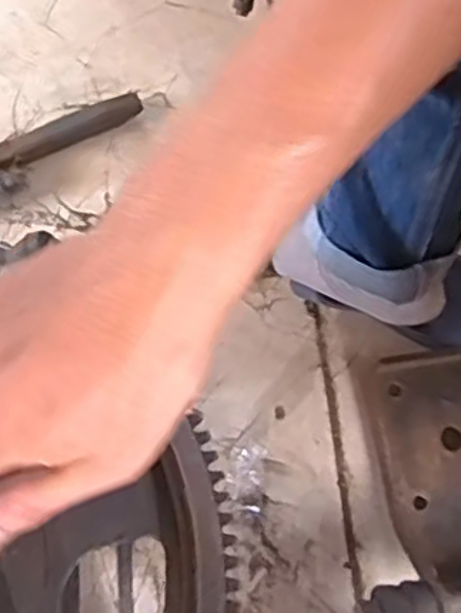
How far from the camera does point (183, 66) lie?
0.770 meters

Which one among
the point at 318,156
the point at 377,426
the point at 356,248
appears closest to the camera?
the point at 318,156

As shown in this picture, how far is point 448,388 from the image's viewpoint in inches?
26.82

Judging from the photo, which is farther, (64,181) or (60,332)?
(64,181)

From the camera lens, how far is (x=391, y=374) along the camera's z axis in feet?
2.214

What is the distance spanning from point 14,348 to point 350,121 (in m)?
0.133

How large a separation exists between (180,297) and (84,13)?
613mm

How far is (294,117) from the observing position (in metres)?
0.246

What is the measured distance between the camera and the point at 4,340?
27.3 cm

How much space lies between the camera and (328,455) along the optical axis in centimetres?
69.3

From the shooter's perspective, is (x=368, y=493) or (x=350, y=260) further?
(x=368, y=493)

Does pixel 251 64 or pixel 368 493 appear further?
pixel 368 493

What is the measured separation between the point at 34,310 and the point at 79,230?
0.472 m

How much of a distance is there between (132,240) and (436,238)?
1.193ft

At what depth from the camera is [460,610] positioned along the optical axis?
0.621 metres

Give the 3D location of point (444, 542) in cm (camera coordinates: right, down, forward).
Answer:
(16.5, 18.1, 65.2)

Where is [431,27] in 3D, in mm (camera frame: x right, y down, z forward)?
(61, -85, 242)

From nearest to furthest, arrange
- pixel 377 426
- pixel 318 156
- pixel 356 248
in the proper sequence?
pixel 318 156 → pixel 356 248 → pixel 377 426

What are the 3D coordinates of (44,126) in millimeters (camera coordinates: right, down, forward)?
(-170, -165, 720)

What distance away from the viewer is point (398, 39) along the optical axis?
0.242 m

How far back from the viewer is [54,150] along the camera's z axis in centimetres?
73.5

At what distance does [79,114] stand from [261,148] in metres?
0.516
